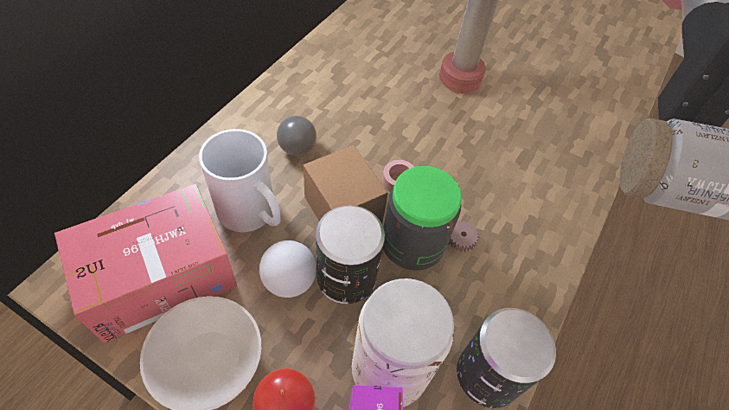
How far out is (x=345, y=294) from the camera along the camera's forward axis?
58.3 centimetres

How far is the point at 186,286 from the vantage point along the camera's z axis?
0.556 meters

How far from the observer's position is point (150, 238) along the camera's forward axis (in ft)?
1.797

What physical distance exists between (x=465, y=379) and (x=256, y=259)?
288mm

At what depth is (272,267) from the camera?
1.849 ft

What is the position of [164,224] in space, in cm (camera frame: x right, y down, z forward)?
(-22.1, 2.2, 55.9)

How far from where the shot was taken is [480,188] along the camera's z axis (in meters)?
0.724

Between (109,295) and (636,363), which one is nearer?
(109,295)

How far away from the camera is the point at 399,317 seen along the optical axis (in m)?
0.445

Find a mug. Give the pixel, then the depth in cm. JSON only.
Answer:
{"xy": [241, 192], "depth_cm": 58.6}

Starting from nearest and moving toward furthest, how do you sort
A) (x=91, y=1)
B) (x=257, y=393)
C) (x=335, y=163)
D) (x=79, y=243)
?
1. (x=257, y=393)
2. (x=79, y=243)
3. (x=335, y=163)
4. (x=91, y=1)

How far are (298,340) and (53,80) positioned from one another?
1.653 ft

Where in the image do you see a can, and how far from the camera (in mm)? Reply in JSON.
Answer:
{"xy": [348, 253], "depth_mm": 524}

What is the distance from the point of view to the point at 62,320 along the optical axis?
22.62 inches

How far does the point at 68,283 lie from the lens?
512 mm

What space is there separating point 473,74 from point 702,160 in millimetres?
471

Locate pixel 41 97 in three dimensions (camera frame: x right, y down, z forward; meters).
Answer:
(-0.449, -0.150, 0.703)

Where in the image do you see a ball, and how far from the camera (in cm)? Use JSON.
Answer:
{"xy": [297, 135], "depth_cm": 69.0}

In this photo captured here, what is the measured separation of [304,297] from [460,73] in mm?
442

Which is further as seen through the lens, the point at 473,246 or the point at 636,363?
the point at 636,363
